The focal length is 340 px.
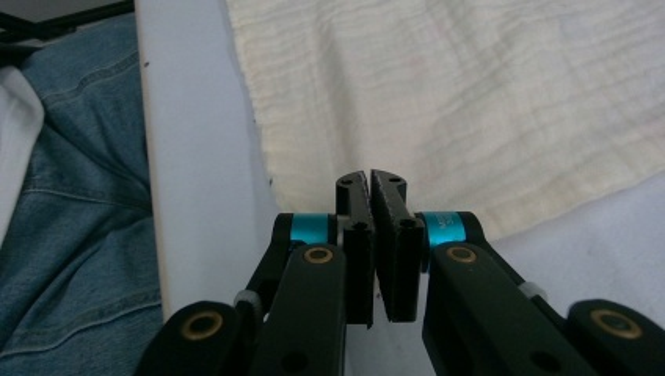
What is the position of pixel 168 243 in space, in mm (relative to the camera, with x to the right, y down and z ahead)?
(-61, 21, 128)

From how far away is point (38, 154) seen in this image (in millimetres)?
238

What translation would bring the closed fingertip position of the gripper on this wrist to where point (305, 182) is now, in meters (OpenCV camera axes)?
(-0.019, -0.008, 0.020)

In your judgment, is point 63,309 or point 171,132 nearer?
point 171,132

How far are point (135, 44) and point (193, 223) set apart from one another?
246 mm

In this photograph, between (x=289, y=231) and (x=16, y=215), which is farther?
(x=16, y=215)

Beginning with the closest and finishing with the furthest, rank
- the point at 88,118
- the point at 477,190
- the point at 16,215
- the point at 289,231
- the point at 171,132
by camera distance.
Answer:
the point at 289,231 < the point at 477,190 < the point at 171,132 < the point at 16,215 < the point at 88,118

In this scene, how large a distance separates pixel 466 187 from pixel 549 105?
5.2 centimetres

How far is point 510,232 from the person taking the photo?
114 mm

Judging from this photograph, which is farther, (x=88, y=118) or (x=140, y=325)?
(x=88, y=118)

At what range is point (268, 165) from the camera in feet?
0.452

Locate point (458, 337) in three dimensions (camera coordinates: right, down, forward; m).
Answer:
(0.023, 0.027, 0.061)

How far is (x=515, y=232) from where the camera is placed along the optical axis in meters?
0.114

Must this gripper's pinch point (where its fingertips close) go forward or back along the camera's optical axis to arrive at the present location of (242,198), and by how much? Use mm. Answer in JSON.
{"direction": "forward", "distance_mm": 20}

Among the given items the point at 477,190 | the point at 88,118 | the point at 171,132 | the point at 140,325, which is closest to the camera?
the point at 477,190

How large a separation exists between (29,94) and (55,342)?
0.663ft

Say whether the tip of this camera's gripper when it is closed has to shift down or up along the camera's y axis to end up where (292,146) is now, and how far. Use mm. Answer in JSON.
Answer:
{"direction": "up", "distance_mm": 23}

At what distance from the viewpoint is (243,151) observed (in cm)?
14.3

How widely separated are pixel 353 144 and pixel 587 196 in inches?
3.33

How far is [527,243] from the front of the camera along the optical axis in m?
0.112

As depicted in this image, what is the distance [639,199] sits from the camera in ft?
0.375

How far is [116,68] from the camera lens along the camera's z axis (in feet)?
0.953

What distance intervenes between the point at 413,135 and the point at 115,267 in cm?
20.2

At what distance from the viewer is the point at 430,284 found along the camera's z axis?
7.2 cm

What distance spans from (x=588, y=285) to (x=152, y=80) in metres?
0.199

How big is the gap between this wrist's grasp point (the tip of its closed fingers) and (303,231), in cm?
3.3

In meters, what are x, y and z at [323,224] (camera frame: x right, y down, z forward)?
(-0.002, 0.009, 0.085)
